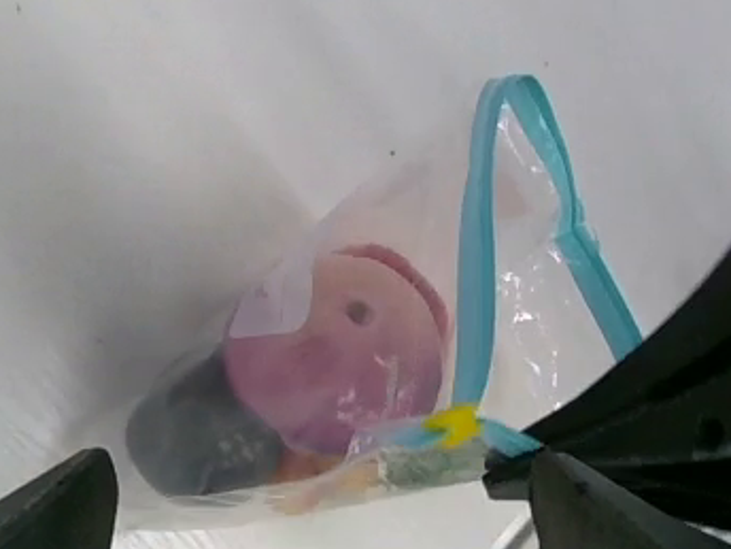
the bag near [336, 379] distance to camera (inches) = 11
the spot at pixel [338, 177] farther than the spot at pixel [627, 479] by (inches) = 9
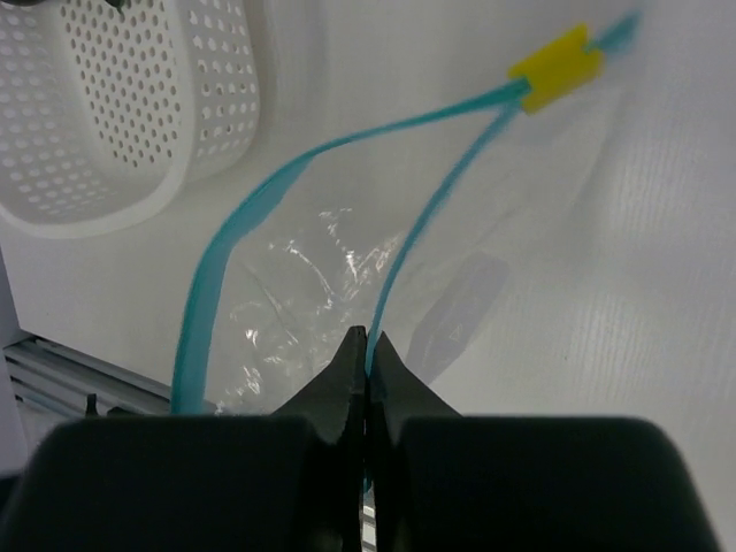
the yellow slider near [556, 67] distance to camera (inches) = 9
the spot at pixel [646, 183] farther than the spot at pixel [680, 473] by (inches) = 7
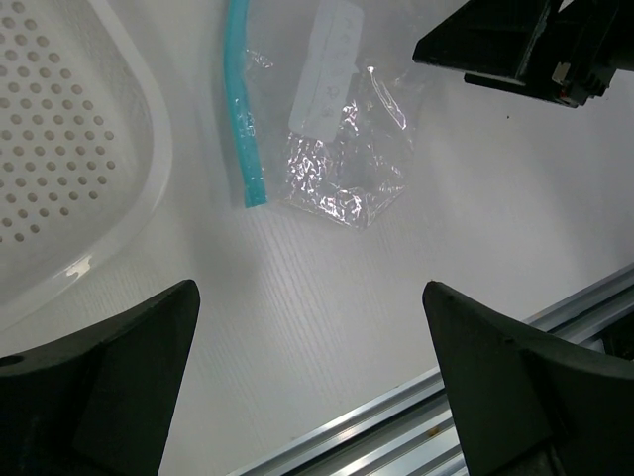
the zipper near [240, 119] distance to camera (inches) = 12
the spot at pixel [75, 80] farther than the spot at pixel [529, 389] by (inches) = 7
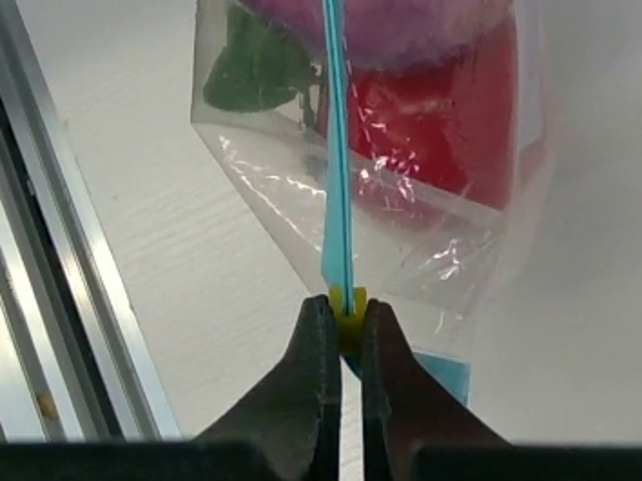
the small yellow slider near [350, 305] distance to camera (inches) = 5
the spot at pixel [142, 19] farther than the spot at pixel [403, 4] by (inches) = 9
